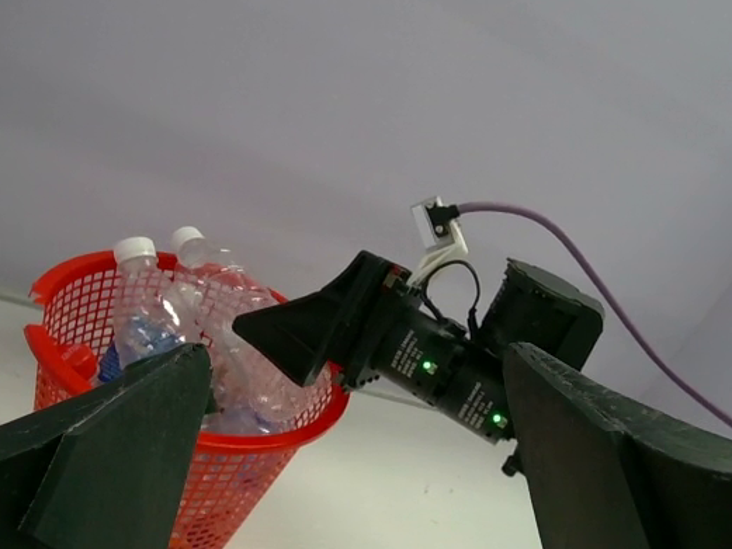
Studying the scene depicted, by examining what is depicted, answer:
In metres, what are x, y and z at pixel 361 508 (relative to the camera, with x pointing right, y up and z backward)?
(-0.005, -0.280, -0.646)

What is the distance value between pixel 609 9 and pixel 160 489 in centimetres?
80.4

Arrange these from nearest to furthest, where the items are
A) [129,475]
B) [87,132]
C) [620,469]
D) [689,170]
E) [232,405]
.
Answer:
[620,469] → [129,475] → [232,405] → [87,132] → [689,170]

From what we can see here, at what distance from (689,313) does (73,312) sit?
993mm

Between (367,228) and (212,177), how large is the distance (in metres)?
0.221

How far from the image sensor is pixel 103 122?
66.3cm

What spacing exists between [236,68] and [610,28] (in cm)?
49.0

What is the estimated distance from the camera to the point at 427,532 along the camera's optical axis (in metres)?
0.657

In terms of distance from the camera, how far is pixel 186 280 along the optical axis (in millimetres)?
506

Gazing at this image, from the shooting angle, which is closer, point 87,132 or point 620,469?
point 620,469

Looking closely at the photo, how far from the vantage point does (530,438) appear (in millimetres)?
126

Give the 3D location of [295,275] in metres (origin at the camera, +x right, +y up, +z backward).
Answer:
(-0.101, -0.003, -0.801)

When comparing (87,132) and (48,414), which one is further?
(87,132)

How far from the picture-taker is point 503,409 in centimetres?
35.2

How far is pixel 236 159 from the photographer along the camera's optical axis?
0.713 m

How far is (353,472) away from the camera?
0.697m

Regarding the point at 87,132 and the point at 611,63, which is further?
the point at 611,63

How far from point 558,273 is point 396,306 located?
0.611m

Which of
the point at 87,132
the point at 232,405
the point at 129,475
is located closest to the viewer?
the point at 129,475

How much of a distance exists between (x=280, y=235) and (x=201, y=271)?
0.885 ft

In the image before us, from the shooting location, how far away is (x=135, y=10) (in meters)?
0.618

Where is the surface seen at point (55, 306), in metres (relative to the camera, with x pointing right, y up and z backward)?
(-0.229, -0.024, -0.406)

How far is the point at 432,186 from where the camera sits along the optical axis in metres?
0.780
